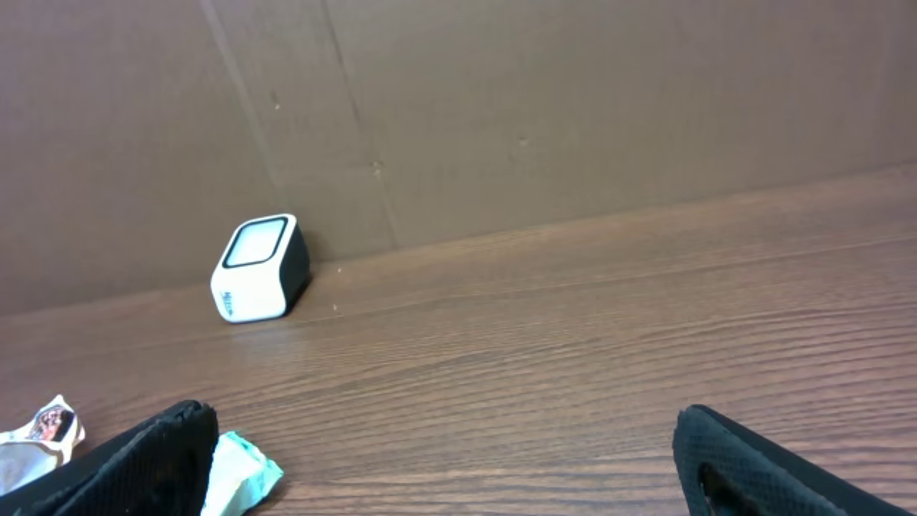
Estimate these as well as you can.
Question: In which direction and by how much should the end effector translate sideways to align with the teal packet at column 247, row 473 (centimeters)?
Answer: 13.7 to the left

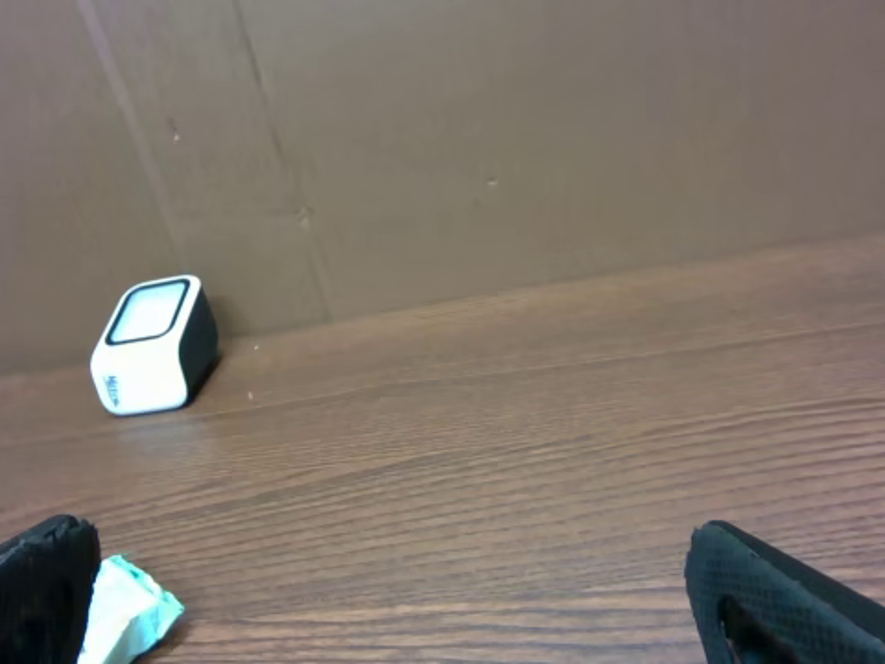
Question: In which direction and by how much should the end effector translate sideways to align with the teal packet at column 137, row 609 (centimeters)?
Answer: 13.7 to the left

